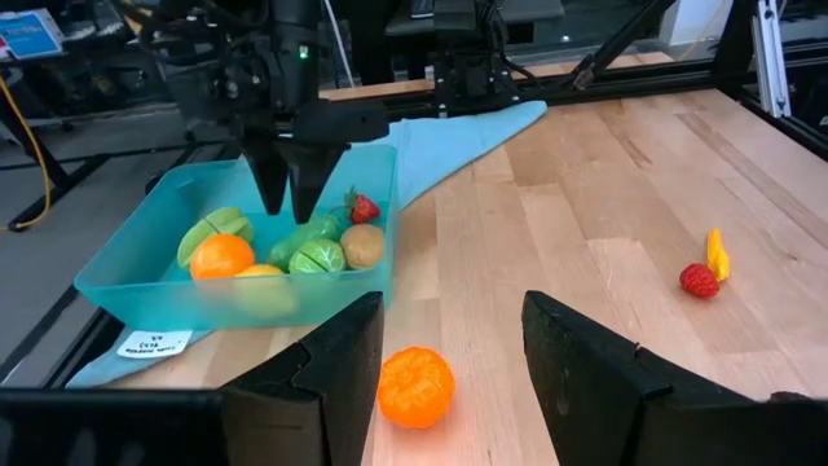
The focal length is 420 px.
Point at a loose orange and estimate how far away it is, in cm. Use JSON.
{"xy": [415, 385], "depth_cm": 25.5}
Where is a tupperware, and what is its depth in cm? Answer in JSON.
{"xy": [130, 266], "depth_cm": 37.5}
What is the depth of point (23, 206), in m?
2.341
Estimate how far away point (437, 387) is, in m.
0.256
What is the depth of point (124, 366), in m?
0.326
